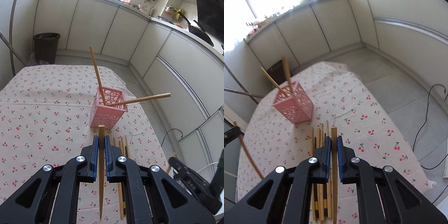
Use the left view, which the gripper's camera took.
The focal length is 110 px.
The distance between the camera and the cherry-print tablecloth near (33,110) comes out to 25.7 cm.
Judging by eye, the spot at (88,54) is 107.6 cm from the camera.
The Euclidean distance from the brown wooden chopstick near (101,172) to the dark bin near (46,48) measures 94.1 cm.
From the lens, the pink perforated holder near (108,110) is about 25.0 cm away.
Looking at the dark bin near (46,48) and the brown wooden chopstick near (101,172), what sits nearer the lens is the brown wooden chopstick.
For the spot at (138,140) versus the spot at (71,68), closer to the camera is the spot at (138,140).
From the viewpoint of this photo, the spot at (128,117) is 38.6 cm away.
